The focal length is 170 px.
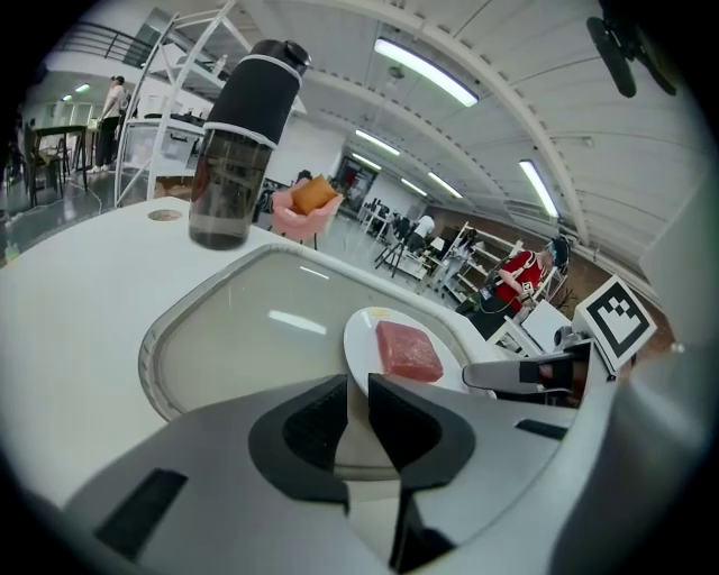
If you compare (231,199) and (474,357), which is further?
(474,357)

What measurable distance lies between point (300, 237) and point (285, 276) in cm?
185.7

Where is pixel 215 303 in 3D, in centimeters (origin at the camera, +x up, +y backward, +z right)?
(-1.2, -11.6, -12.0)

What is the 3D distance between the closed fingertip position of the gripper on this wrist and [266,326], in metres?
0.090

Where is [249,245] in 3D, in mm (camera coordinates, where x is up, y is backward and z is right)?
(62, -214, -157)

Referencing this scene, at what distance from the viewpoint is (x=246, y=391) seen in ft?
0.267

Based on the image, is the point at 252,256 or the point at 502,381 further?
the point at 252,256

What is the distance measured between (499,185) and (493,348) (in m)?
3.887

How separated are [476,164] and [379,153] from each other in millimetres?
2994

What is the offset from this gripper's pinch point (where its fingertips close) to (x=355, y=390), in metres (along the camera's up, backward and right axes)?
(-0.030, -0.018, -0.011)

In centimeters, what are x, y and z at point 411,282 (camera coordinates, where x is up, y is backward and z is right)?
(13.0, -332.1, 104.4)

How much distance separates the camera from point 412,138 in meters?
3.079

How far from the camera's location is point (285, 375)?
103 mm

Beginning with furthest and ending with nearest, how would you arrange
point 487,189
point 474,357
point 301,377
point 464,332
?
1. point 487,189
2. point 464,332
3. point 474,357
4. point 301,377

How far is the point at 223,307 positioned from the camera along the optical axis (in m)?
0.118

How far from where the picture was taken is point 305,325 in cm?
15.1

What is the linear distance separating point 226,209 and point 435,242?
302.5 cm

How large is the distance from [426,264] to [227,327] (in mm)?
3732

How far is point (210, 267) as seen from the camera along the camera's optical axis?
0.475ft

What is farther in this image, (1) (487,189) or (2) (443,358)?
(1) (487,189)

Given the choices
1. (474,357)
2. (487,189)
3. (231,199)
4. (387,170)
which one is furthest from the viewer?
(387,170)

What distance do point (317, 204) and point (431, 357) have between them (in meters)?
2.197

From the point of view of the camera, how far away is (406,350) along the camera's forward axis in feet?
0.505

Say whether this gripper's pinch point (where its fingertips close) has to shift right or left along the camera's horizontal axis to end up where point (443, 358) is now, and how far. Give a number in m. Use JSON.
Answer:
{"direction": "right", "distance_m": 0.098}

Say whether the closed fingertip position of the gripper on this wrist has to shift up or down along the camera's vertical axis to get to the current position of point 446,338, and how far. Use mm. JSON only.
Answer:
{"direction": "down", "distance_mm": 30}

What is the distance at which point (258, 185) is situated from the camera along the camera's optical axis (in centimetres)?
17.2

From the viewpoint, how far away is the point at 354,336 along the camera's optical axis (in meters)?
0.157
